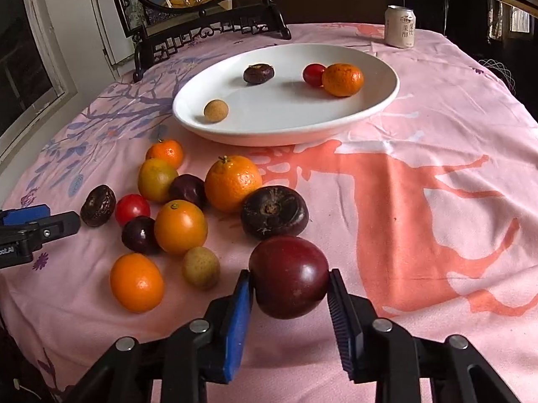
**Question:** will need to grip the dark fruit @ <289, 270>, how wide is it
In centimeters, please.
**Answer:** 3.3

**Question:** So how far is the dark fruit @ <289, 270> from the small tan fruit @ <217, 110> in centimeters?
**Answer:** 19.7

